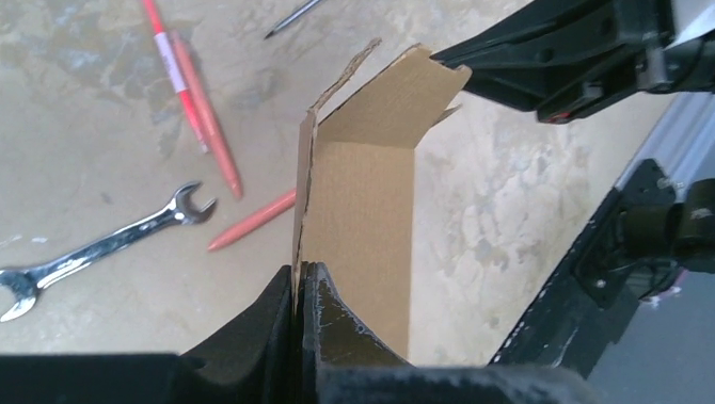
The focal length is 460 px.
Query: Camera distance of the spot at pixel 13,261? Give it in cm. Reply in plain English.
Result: The spot at pixel 13,261 lies at roughly 30.9 cm from the camera.
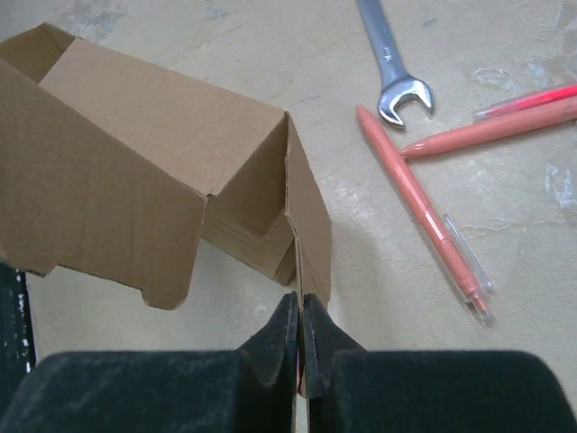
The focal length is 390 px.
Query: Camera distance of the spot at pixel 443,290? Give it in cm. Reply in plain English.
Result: The spot at pixel 443,290 lies at roughly 20.0 cm from the camera.
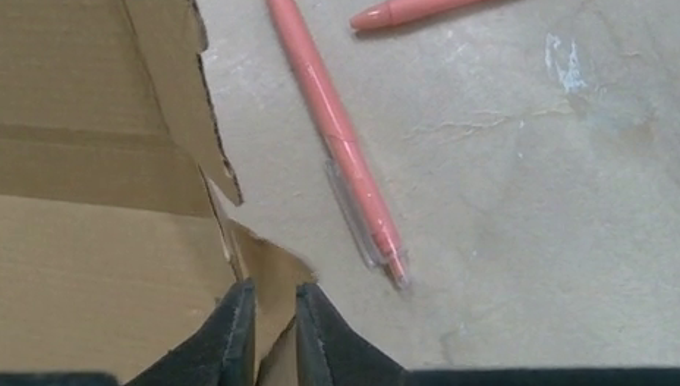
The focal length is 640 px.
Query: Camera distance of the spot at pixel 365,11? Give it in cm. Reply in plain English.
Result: The spot at pixel 365,11 lies at roughly 25.7 cm from the camera.
